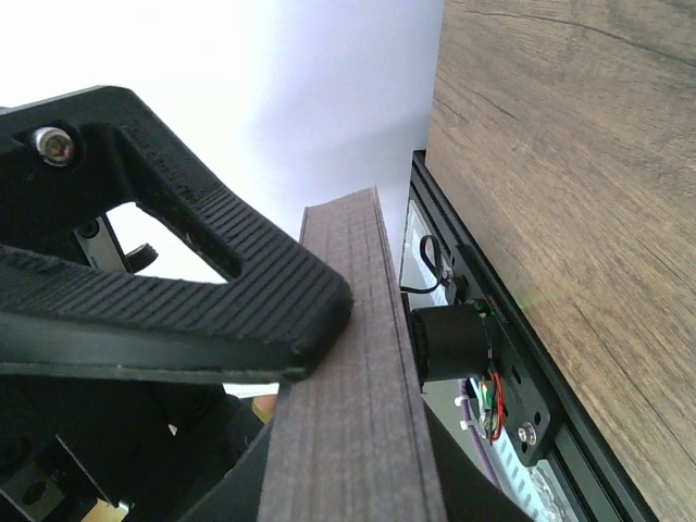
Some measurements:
Is point (88,228) more than 8 centimetres from where the picture was taken?
Answer:
yes
Is point (183,202) more than 20 centimetres from where the picture was taken?
Answer:
no
Is point (589,438) more than 14 centimetres from where the picture was taken?
Answer:
yes
Is point (623,335) more than 9 centimetres from where the picture was taken?
Answer:
yes
Is point (494,380) more than 20 centimetres from where the picture was taken?
Answer:
yes
Is point (641,264) more than 9 centimetres from where the picture was taken?
Answer:
yes
Quick one: depth of point (150,185)? (Unit: centimeters)
Answer:
9.8 centimetres
Distance of point (183,202) relative to point (623,335)? (Unit: centimeters)
Answer:
22.1 centimetres
